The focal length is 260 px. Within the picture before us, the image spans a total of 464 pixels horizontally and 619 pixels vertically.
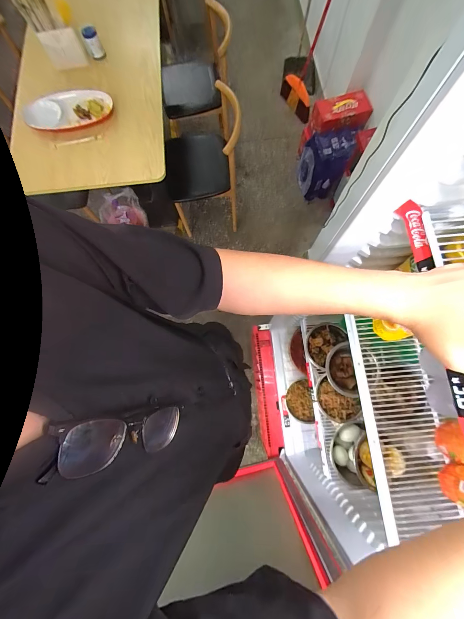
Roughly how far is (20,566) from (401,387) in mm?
854

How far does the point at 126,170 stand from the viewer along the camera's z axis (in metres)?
0.95

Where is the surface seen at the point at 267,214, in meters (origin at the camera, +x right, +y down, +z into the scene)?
(0.244, -0.648, 1.771)

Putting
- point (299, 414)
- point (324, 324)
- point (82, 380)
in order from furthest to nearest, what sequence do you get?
1. point (299, 414)
2. point (324, 324)
3. point (82, 380)

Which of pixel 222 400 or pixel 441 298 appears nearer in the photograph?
pixel 441 298

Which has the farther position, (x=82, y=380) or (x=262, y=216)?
(x=262, y=216)

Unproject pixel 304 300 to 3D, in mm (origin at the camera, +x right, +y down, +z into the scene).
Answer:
(85, -10, 308)

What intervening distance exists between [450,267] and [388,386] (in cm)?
59.1

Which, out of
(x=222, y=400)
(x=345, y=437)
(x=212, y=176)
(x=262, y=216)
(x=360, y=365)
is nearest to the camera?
(x=222, y=400)

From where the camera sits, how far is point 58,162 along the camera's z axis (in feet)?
3.15

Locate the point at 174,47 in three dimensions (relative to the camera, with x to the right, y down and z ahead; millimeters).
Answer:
(-394, -1783, 1772)

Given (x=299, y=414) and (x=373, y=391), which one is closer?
(x=373, y=391)

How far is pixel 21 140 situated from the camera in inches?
37.85

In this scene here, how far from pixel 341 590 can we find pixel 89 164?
47.44 inches

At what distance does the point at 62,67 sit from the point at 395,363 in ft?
5.18

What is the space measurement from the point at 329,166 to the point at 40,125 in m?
1.35

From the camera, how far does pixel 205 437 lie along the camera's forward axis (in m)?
0.35

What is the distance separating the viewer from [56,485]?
18.6 cm

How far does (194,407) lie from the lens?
0.35 meters

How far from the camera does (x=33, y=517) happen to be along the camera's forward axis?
0.17 meters

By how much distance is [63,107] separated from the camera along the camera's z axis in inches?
37.49

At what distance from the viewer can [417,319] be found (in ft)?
0.84

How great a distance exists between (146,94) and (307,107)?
1225 mm
